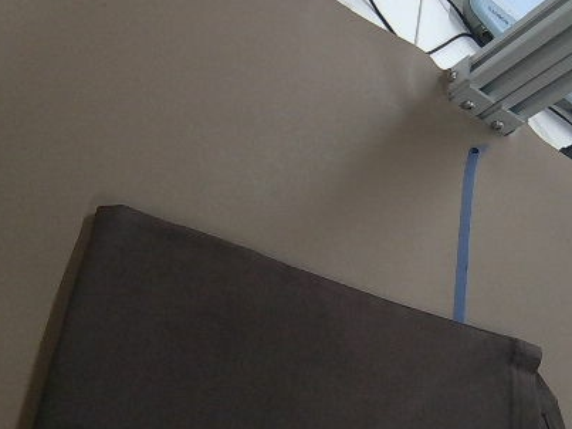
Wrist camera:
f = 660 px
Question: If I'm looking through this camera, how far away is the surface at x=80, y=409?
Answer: 29.2 cm

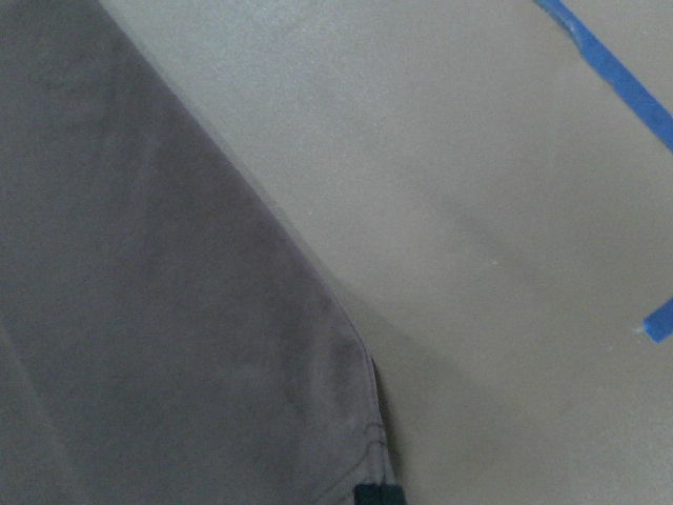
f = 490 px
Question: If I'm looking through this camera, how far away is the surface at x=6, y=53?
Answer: 24.0 cm

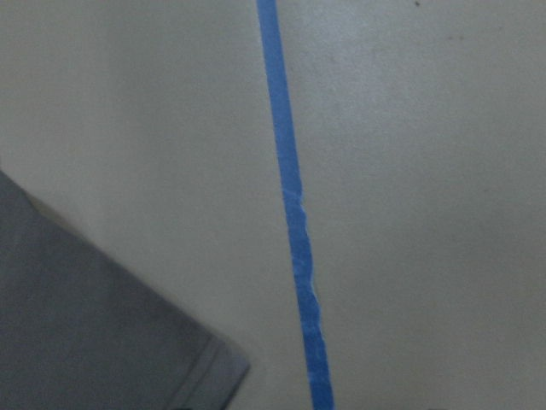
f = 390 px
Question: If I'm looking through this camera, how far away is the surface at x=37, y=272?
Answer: 21.1 cm

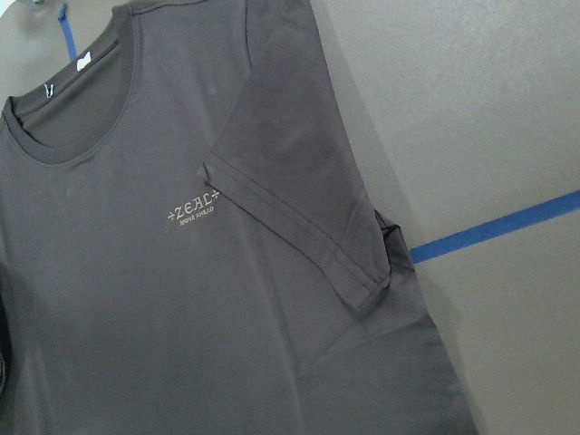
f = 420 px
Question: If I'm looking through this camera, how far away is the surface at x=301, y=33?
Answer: 31.2 cm

